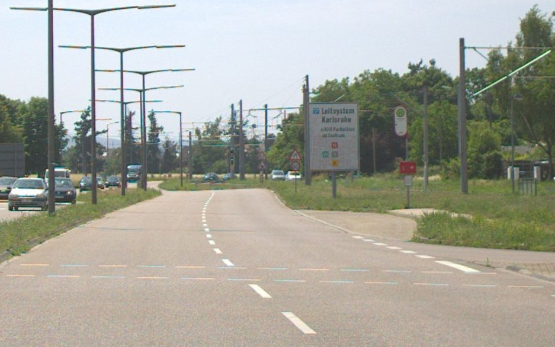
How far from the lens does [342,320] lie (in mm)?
21222

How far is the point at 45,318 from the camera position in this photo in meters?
21.4

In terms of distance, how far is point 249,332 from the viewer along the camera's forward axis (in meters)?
19.9

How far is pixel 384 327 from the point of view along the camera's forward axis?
20.4 m

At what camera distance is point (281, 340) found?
62.0ft

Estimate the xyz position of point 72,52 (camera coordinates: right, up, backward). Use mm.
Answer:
(-6400, 3757, -63264)

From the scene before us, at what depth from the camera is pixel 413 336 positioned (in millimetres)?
19777

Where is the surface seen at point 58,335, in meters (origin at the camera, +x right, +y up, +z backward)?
(-2.10, -1.54, -19.34)

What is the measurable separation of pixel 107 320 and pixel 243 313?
2017mm

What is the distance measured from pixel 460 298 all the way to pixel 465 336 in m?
6.46

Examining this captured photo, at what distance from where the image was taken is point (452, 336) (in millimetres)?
19731

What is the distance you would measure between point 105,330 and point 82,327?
0.33 metres

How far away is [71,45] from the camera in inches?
2491

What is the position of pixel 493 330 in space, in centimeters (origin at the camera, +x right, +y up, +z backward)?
(217, -157, -2058)

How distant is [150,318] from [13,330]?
1.96m

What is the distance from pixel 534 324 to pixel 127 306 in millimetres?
4862

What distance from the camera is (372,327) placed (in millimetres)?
20563
